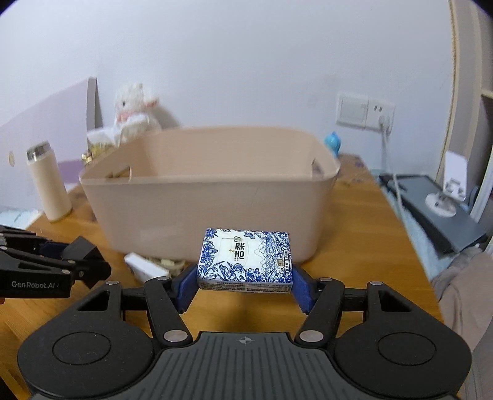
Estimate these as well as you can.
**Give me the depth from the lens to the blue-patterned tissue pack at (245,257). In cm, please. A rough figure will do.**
14 centimetres

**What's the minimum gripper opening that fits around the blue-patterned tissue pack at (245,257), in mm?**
56 millimetres

